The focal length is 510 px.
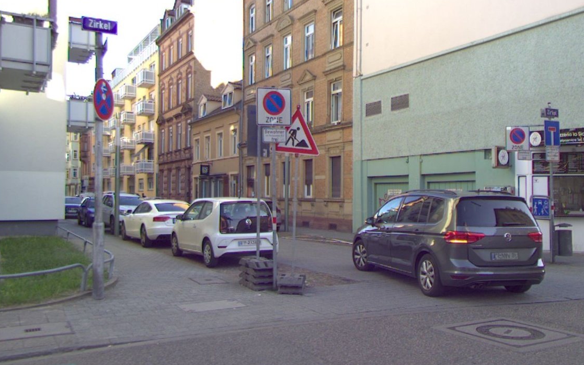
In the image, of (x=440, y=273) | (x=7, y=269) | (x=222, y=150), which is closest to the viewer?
(x=440, y=273)

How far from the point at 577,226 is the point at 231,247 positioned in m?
10.0

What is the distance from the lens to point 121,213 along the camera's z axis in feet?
66.2

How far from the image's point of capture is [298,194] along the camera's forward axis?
2604cm

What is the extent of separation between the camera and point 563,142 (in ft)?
48.0

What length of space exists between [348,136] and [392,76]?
3.47 m

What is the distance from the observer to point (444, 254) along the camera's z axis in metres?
7.56

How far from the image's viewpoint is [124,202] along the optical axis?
20.9m

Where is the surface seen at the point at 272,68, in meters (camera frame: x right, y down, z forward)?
(-1.08, -6.14, 28.85)

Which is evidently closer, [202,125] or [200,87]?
[202,125]

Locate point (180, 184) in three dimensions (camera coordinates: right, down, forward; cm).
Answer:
(-916, 20, 4242)

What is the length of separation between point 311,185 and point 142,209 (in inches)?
420

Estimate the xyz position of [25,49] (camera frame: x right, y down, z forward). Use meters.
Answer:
(-5.28, -2.53, 10.22)

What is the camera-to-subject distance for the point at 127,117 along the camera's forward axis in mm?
56452

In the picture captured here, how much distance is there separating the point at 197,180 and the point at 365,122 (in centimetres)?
2033

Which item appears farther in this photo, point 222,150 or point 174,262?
point 222,150

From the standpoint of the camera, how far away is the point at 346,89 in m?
22.7

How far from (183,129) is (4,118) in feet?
84.1

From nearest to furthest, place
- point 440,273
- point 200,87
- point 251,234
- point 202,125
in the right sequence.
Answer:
point 440,273 < point 251,234 < point 202,125 < point 200,87

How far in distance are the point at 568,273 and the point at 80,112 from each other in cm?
1626

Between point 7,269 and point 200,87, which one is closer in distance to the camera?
point 7,269

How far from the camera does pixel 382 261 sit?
10.2m

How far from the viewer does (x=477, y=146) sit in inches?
651
